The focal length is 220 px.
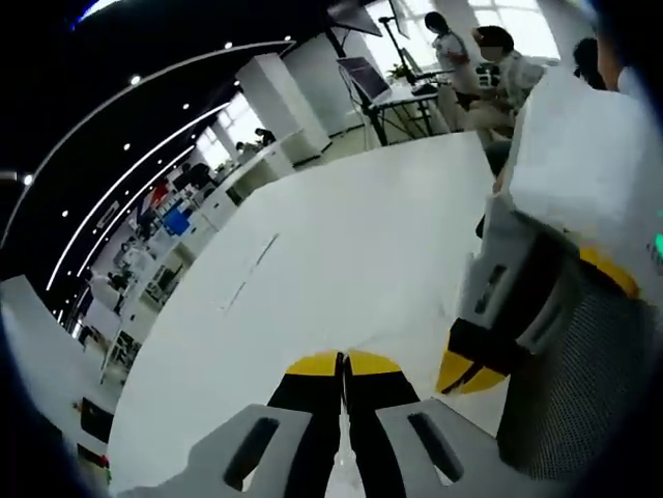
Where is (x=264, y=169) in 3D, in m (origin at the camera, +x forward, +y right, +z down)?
(3.083, -1.120, -1.235)

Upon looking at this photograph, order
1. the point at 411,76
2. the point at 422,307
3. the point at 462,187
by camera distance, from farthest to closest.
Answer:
the point at 411,76 → the point at 462,187 → the point at 422,307

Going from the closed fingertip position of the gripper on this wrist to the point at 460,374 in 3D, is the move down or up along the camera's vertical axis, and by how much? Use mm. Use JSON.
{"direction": "down", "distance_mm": 31}

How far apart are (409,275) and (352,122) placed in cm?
511.7

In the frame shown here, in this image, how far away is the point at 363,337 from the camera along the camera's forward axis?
28.7cm

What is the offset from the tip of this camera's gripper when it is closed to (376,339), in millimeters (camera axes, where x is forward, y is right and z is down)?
(151, 55, 69)

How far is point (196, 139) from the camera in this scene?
522.2 cm

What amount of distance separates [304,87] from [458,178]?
17.352ft

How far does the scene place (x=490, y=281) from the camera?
92 millimetres

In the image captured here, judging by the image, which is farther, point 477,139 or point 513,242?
point 477,139

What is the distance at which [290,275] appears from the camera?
46.7 cm

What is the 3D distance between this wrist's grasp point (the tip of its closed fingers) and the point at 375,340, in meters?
0.17

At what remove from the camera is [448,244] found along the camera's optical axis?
32.5cm

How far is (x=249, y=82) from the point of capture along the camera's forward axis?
3426mm

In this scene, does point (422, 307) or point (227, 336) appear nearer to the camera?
point (422, 307)

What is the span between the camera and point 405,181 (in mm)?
518

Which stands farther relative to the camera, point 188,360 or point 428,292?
point 188,360

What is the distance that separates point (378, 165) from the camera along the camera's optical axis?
25.88 inches

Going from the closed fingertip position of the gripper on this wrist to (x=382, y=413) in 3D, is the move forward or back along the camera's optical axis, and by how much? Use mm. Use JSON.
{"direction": "back", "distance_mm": 71}

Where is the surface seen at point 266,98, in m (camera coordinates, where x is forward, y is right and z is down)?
(3.668, -1.506, -3.226)

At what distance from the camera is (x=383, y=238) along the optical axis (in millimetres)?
410

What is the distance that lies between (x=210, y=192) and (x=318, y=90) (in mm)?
3275

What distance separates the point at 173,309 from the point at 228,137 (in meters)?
6.23

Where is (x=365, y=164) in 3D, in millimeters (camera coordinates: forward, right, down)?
(714, 95, -295)

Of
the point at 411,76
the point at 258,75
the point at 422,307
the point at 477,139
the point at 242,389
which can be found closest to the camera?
the point at 422,307

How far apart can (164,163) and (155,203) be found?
1.29 meters

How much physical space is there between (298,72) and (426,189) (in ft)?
17.55
